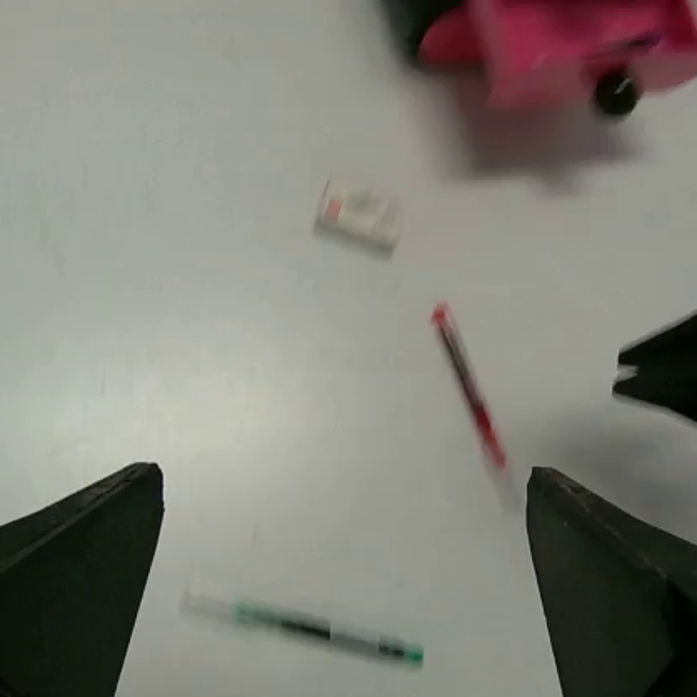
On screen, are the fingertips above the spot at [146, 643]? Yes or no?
yes

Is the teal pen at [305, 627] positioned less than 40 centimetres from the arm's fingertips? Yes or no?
yes

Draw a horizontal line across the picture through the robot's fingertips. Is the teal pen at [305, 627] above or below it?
below

